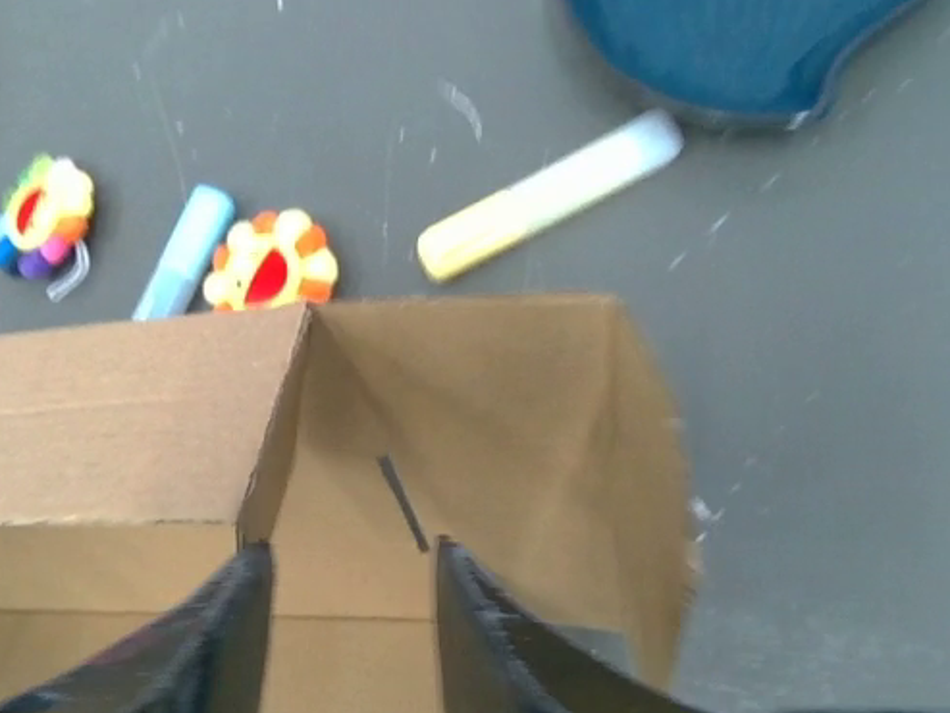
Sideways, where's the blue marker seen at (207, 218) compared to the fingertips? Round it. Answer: The left-right offset of the blue marker seen at (207, 218) with respect to the end effector is 8 cm to the left.
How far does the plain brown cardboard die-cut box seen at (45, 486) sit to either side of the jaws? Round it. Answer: Laterally, the plain brown cardboard die-cut box seen at (45, 486) lies away from the gripper tips by 6 cm to the left.
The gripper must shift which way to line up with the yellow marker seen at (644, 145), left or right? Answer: To line up with the yellow marker seen at (644, 145), the gripper must shift right.
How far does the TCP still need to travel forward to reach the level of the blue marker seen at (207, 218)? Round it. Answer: The axial distance from the jaws to the blue marker seen at (207, 218) is 25 cm.
